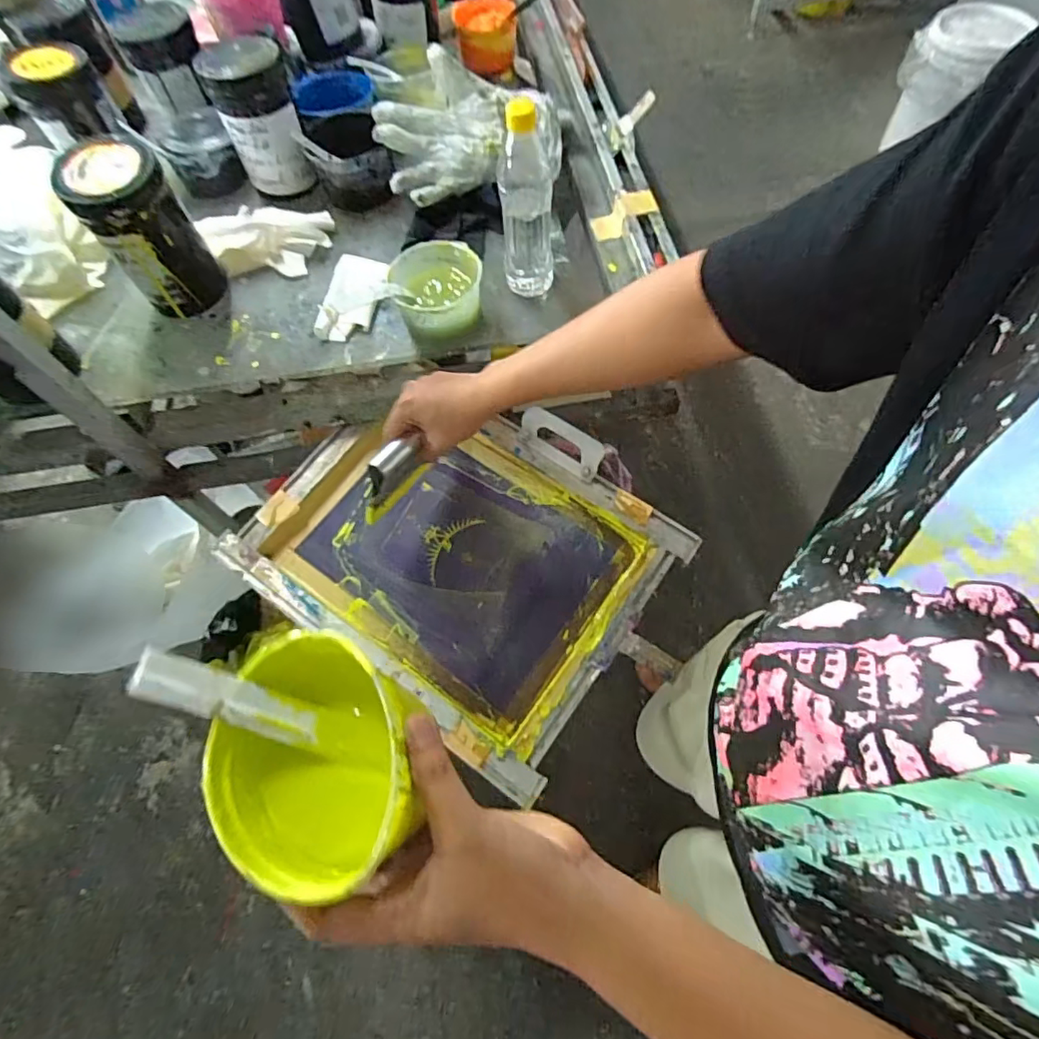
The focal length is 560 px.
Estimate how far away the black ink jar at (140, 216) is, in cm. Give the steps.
Edges: (76, 144), (218, 306)
Physical size ≈ 27.4 cm
Size in pixels = √((218 − 76)² + (306 − 144)²) = 215 px
Depth = focal length × physical size / size in pixels = 560 × 27.4 / 215 = 71.4 cm
